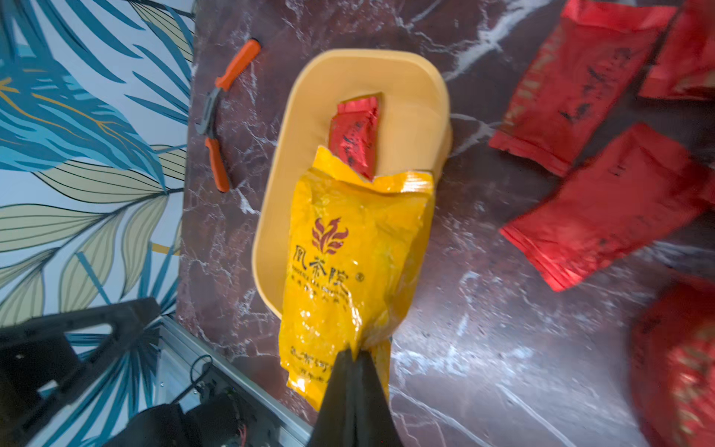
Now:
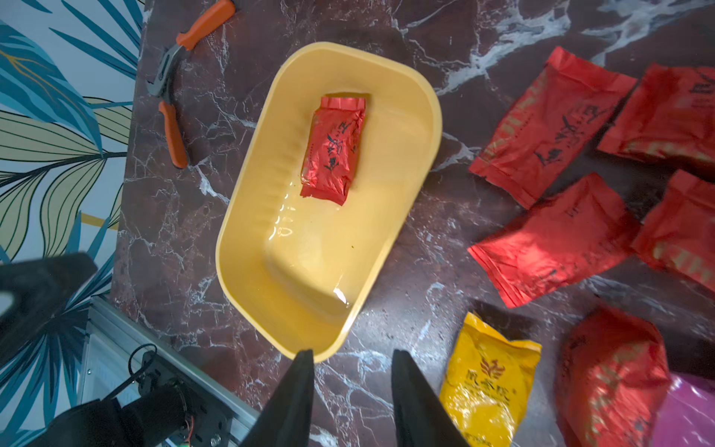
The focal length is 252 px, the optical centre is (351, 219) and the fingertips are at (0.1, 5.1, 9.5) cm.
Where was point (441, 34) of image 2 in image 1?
[446, 19]
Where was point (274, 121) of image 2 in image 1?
[295, 133]
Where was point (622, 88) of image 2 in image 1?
[659, 22]
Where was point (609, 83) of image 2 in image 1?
[641, 20]
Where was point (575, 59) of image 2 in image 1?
[595, 5]
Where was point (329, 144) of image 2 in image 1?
[345, 144]
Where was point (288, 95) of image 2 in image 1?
[305, 107]
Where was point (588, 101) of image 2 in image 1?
[617, 44]
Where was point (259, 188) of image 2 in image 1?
[286, 197]
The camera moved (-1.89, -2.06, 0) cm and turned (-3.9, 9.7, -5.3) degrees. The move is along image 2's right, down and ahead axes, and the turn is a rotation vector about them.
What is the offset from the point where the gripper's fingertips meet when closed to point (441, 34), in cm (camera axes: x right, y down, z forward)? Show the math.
In image 1: (446, 19)
Lens distortion: small, but non-square pixels can throw off triangulation
Estimated depth ~ 23.5 cm
Right of the camera ~ 8.5 cm
Down from the camera ~ -16.2 cm
Offset = (right, down, depth) - fingertips = (8.5, -16.2, 23.5) - (0.1, 5.1, 9.5) = (8.4, -21.3, 14.0) cm
Between the fingers? no
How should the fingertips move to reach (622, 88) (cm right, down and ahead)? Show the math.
In image 1: (659, 22)
Lens distortion: small, but non-square pixels can throw off triangulation
Estimated depth ~ 17.0 cm
Right of the camera ~ 18.4 cm
Down from the camera ~ -8.3 cm
Offset = (right, down, depth) - fingertips = (18.4, -8.3, 17.0) - (0.1, 5.1, 9.5) = (18.3, -13.4, 7.5) cm
Between the fingers? no
